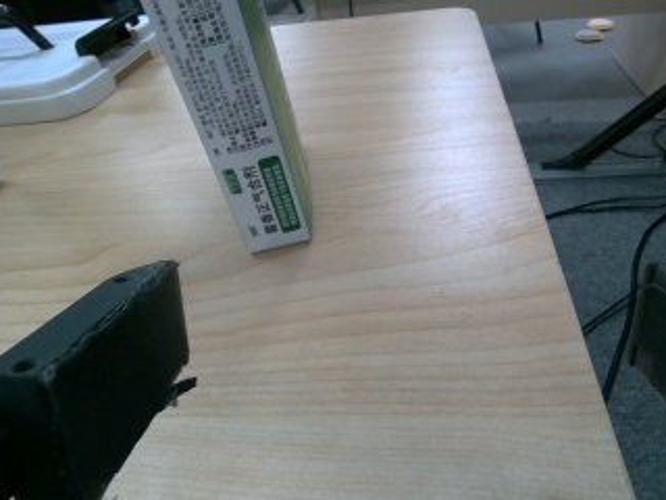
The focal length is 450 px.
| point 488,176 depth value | 217 millimeters |
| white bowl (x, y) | no white bowl visible |
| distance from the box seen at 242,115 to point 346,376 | 96 millimeters |
